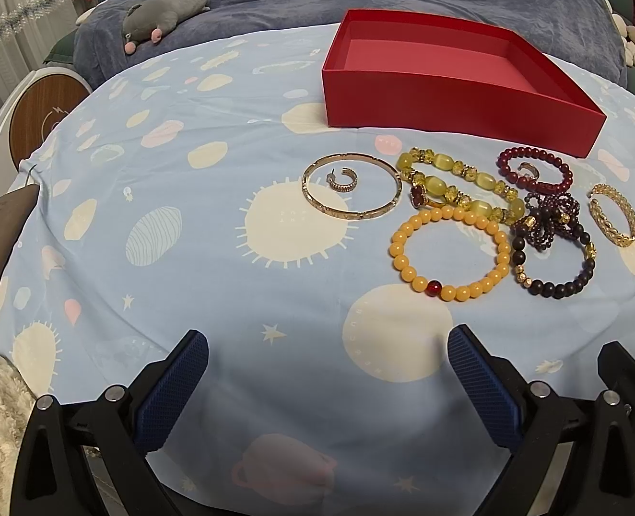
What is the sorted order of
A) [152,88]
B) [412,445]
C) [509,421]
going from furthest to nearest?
[152,88]
[412,445]
[509,421]

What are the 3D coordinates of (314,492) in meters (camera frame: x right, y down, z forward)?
(-0.002, 0.097, 0.094)

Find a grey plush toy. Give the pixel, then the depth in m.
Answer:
(157,17), 0.692 m

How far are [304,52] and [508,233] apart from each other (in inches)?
13.13

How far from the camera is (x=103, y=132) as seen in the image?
283 mm

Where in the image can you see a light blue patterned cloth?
(181, 267)

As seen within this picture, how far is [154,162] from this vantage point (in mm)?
219

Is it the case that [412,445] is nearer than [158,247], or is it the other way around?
[412,445]

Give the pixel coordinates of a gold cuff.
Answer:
[610, 229]

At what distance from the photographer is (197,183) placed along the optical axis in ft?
0.64

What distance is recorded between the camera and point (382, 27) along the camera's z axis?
11.94 inches

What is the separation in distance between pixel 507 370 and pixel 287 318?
0.10 metres

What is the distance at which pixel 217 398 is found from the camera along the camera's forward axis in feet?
0.39

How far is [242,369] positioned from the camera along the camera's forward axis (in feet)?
0.41

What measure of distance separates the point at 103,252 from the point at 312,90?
23.0 centimetres

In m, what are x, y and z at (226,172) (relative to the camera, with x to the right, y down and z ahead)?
(-0.066, -0.060, 0.198)

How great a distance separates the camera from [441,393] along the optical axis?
0.11 meters

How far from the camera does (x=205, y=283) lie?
15.2 centimetres

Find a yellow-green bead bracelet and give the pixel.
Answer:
(464, 181)

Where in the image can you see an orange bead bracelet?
[399,250]

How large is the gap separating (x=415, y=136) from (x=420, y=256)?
0.10 m

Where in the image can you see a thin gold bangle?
(313, 193)
